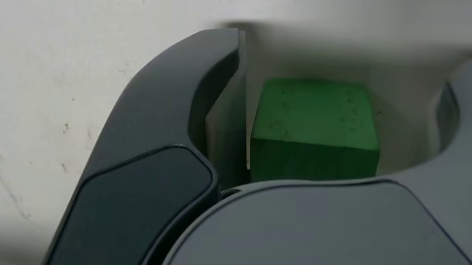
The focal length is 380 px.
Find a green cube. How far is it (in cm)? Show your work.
Position in the image: (313, 131)
Endpoints: (253, 130), (374, 130)
Size in pixels = 374 − 253 = 121 px
Actual size ≈ 3.7 cm
Depth = focal length × actual size ÷ size in pixels = 380 × 3.7 ÷ 121 = 11.6 cm
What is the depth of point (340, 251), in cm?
5.4
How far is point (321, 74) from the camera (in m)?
0.146
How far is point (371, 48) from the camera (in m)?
0.137
